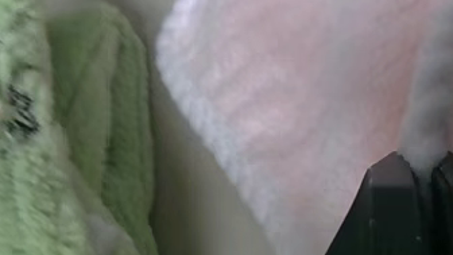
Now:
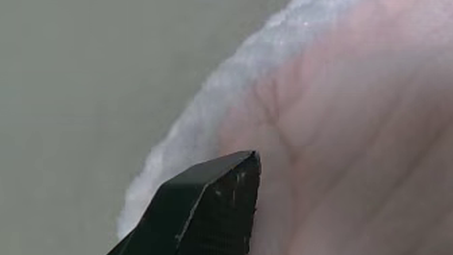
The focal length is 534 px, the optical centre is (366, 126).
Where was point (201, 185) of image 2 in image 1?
on the gripper
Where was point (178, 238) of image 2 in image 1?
on the gripper
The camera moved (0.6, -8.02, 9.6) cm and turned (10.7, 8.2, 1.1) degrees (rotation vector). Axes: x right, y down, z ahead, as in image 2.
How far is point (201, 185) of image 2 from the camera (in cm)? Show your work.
Same point in image 1: it moves with the camera, so can't triangulate
Depth ≈ 7.6 cm
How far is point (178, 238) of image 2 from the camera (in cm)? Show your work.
Same point in image 1: it moves with the camera, so can't triangulate
Depth ≈ 6.6 cm
